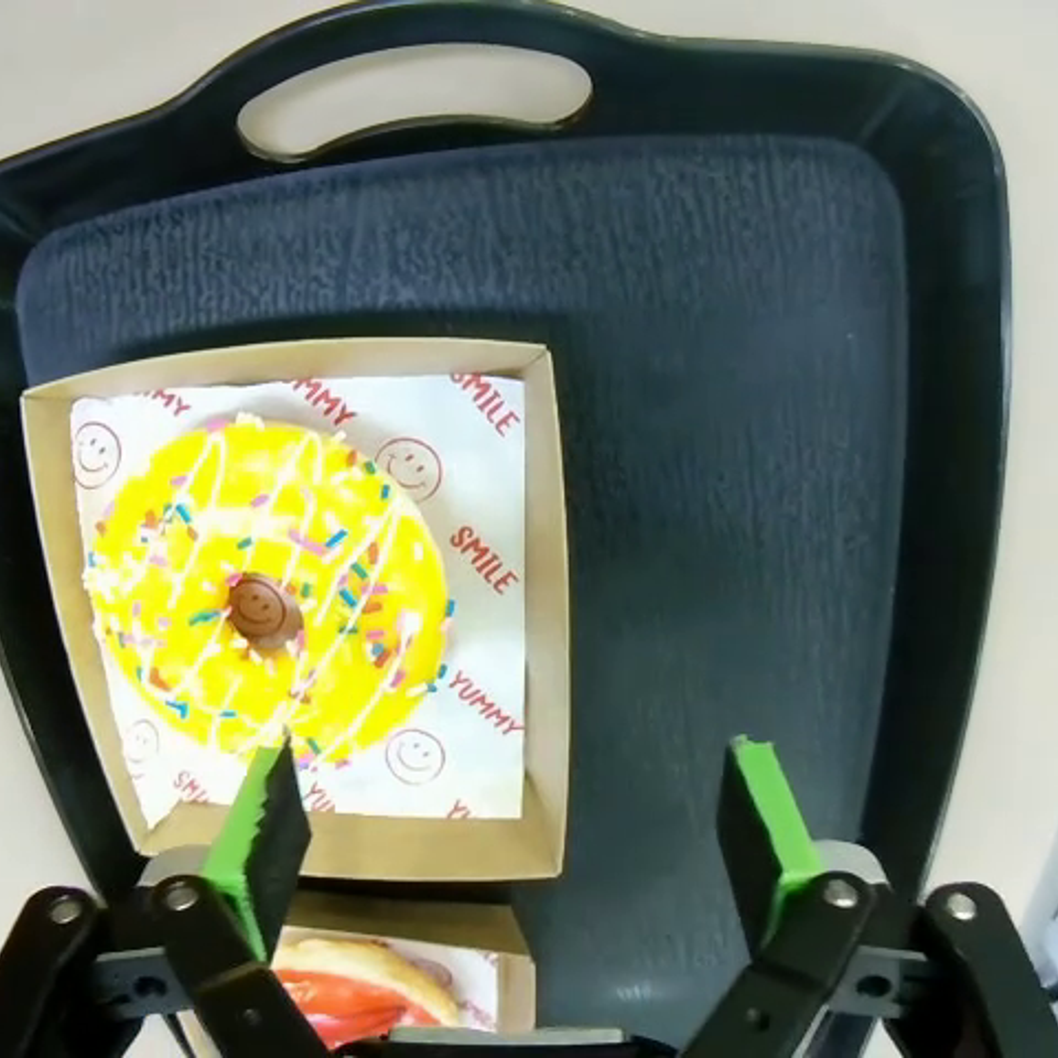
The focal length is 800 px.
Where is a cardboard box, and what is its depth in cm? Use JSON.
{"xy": [353, 847], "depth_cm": 21.9}
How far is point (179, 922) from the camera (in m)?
0.085
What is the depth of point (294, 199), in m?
0.186
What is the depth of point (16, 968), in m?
0.073
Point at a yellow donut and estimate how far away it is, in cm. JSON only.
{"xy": [241, 497], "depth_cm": 17.8}
